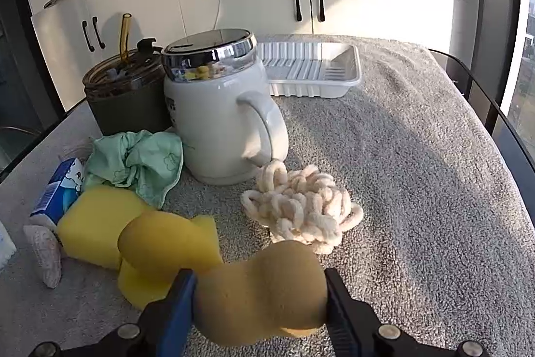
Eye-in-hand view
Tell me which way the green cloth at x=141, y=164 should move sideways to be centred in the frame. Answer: right
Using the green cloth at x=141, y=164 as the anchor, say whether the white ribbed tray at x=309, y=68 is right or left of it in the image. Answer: right
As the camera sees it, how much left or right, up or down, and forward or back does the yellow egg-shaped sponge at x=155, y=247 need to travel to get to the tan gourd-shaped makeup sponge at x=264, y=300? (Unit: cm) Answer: right by 5.5, then down by 1.0, then back by 4.8
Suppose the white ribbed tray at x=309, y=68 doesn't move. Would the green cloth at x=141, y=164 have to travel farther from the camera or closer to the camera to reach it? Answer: farther
